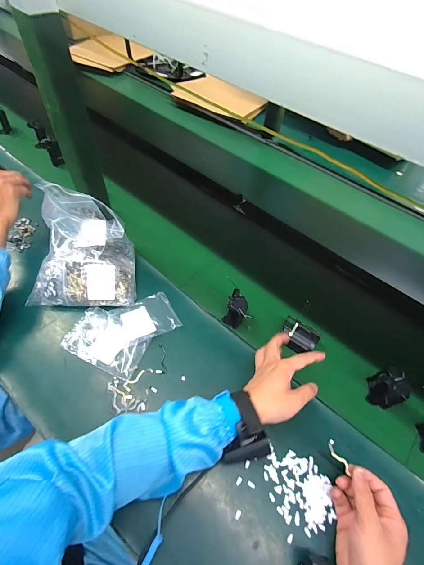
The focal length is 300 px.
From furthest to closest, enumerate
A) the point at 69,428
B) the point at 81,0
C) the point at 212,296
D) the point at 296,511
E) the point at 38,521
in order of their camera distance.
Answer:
the point at 212,296 → the point at 69,428 → the point at 296,511 → the point at 81,0 → the point at 38,521

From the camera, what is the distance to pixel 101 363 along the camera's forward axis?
53.5cm

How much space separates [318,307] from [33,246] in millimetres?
703

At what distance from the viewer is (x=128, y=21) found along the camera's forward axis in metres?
0.416

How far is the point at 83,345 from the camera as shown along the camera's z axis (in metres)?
0.551

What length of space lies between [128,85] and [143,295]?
100.7cm

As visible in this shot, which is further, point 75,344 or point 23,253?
point 23,253

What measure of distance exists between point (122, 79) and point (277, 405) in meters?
1.331

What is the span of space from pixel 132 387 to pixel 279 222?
54.6 centimetres

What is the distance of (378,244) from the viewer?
1004 mm

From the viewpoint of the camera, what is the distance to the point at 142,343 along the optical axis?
21.73 inches

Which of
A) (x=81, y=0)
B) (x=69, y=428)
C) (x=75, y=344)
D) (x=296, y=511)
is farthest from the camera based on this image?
(x=75, y=344)

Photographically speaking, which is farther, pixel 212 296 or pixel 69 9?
pixel 212 296

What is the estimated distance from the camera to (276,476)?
456 mm

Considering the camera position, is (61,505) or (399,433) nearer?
(61,505)

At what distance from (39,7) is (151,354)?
0.504 metres

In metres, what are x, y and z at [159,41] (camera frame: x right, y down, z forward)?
(-0.080, -0.363, 0.451)

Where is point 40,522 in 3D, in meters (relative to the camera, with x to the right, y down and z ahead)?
(-0.160, 0.225, 0.280)

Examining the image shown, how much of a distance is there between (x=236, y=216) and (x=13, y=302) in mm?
563

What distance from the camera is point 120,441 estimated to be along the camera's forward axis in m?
0.371

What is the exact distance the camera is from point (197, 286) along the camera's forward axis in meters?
0.661

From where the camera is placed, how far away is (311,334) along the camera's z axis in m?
0.560

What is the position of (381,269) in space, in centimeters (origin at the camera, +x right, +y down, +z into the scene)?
(56.8, -4.4, 100.1)
